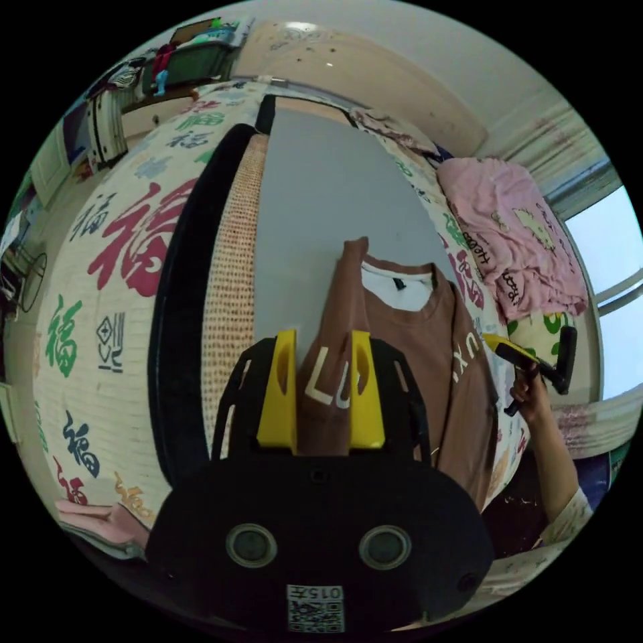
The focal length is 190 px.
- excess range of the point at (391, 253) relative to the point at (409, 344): 0.072 m.
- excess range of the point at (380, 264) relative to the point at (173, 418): 0.198 m.
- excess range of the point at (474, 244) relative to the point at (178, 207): 0.451 m.
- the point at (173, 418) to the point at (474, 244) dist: 1.202 m.
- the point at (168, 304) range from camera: 0.217 m.
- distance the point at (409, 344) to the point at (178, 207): 0.522 m.
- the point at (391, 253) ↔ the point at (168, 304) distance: 0.466 m.
